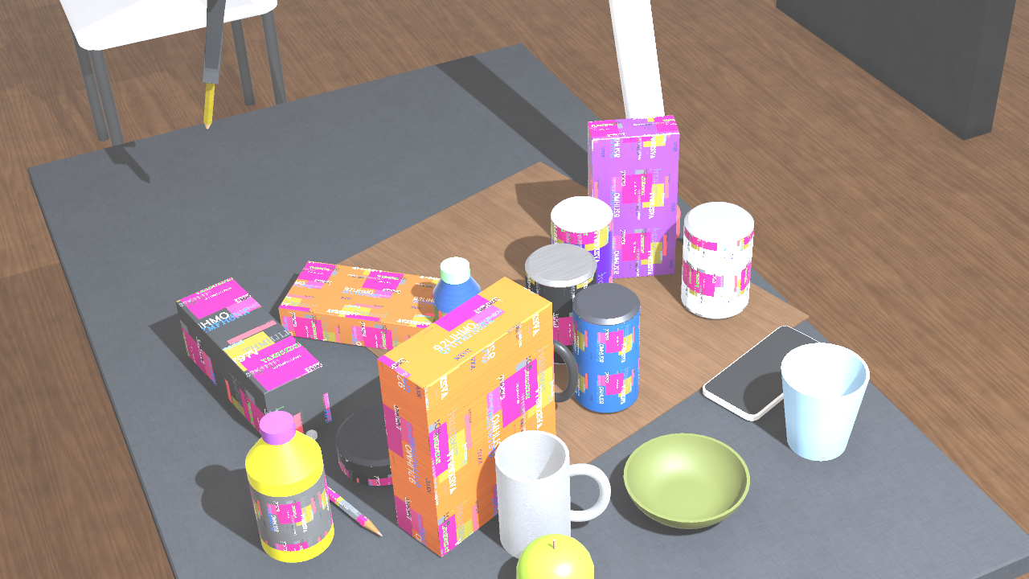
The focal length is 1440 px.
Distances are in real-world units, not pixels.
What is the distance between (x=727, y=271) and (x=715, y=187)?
184.0cm

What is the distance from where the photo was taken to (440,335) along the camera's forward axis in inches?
48.76

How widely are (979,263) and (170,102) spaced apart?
205.5cm

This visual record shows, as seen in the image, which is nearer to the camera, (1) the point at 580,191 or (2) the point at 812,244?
(1) the point at 580,191

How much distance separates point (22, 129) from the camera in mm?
3668

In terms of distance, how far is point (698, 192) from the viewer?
10.901 ft

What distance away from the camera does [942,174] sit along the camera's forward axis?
334.3 cm

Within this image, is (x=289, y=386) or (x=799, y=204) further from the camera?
(x=799, y=204)

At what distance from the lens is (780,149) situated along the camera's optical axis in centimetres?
345.8

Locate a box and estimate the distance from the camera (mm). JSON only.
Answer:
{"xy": [358, 305], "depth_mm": 1548}

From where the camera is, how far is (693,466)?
137.8 cm

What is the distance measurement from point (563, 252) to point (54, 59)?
287.4 cm

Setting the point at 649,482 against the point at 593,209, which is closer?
the point at 649,482

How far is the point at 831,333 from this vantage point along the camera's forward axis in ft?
9.51

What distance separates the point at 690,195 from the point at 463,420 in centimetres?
214.6

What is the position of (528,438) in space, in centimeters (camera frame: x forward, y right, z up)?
(129.5, 1.3, -13.4)

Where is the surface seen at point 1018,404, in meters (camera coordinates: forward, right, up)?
(2.712, 0.951, -0.216)

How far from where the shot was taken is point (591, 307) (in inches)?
54.92
